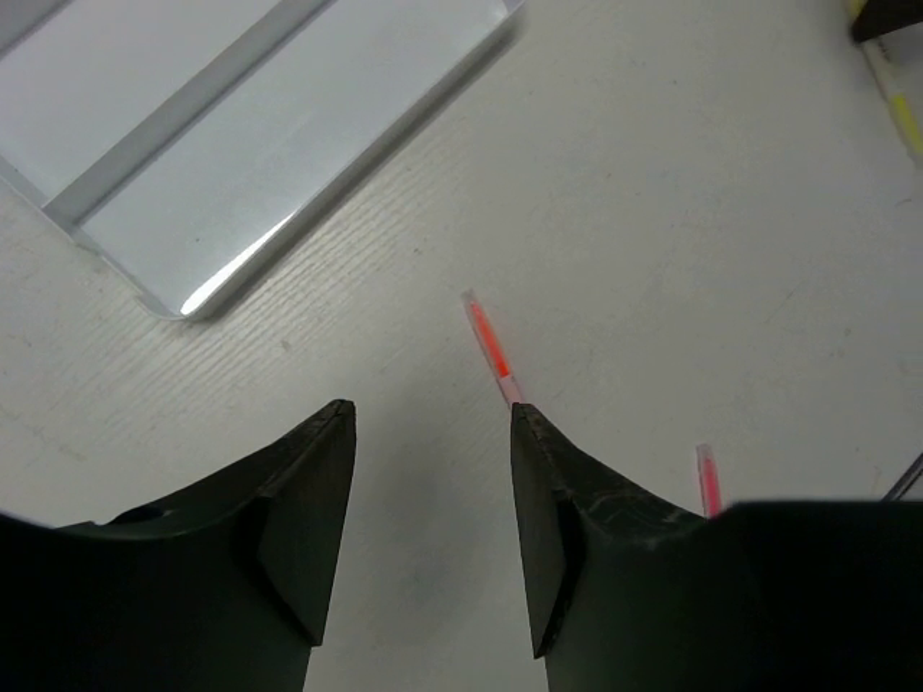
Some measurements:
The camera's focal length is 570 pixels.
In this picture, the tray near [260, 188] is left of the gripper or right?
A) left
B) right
A
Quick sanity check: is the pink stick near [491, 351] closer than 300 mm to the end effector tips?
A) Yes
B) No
A
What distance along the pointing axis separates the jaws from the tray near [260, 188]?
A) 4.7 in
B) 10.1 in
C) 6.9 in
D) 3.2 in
C
